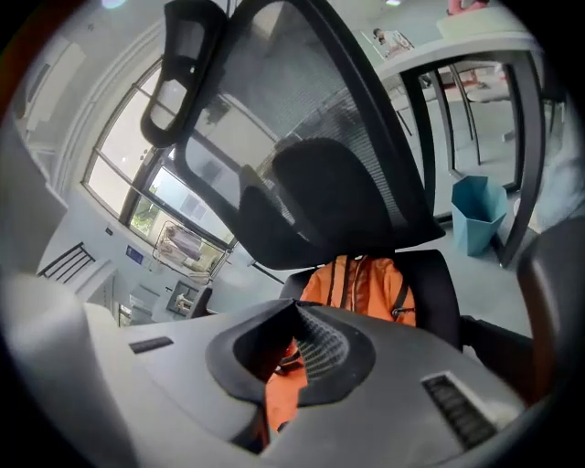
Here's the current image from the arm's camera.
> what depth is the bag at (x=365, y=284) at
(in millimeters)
It's roughly 249 millimeters from the lens.
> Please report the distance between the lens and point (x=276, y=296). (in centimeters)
I'd estimate 117.0 centimeters.
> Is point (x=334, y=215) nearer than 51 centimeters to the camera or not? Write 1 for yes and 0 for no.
1
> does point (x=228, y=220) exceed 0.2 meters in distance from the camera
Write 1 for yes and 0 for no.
1
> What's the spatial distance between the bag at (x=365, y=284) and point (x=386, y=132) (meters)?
Roughly 0.257 meters in a straight line.
